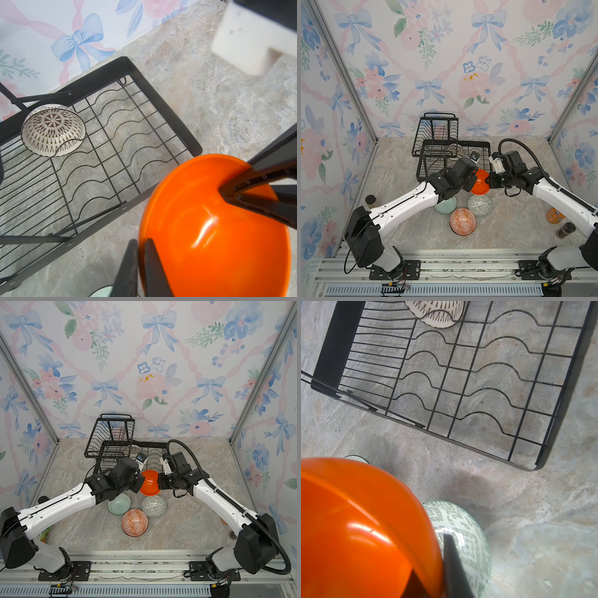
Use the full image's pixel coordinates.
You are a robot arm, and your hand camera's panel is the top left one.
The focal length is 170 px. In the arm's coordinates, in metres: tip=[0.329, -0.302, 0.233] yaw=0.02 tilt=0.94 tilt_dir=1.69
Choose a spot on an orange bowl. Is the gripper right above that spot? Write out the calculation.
Orange bowl: pixel (215, 244)
Where the gripper would land: (156, 244)
Offset right in the picture ≈ 0.055 m
Offset up in the picture ≈ 0.001 m
Picture right, in the arm's axes = (cos(yaw), sin(yaw)) = (cos(0.02), sin(0.02)) = (1.000, 0.020)
Picture up, in the arm's axes = (-sin(yaw), cos(yaw)) = (-0.020, 1.000)
Move = offset right × picture right + offset up × picture up = 0.055 × (1.000, 0.020) + 0.001 × (-0.020, 1.000) = (0.055, 0.002) m
Target = tip + move = (0.329, -0.302) + (0.055, 0.002) = (0.384, -0.300) m
Distance to move = √(0.055² + 0.002²) = 0.055 m
Lined up (within 0.02 m)? 0.055 ≥ 0.02, so no
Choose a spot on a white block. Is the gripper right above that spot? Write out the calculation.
White block: pixel (249, 38)
Where the gripper would land: (156, 244)
Offset right in the picture ≈ 0.056 m
Offset up in the picture ≈ 0.077 m
Picture right, in the arm's axes = (cos(yaw), sin(yaw)) = (cos(0.02), sin(0.02)) = (1.000, 0.020)
Picture up, in the arm's axes = (-sin(yaw), cos(yaw)) = (-0.020, 1.000)
Move = offset right × picture right + offset up × picture up = 0.056 × (1.000, 0.020) + 0.077 × (-0.020, 1.000) = (0.054, 0.078) m
Target = tip + move = (0.329, -0.302) + (0.054, 0.078) = (0.383, -0.224) m
Distance to move = √(0.054² + 0.078²) = 0.095 m
Lined up (within 0.02 m)? 0.095 ≥ 0.02, so no
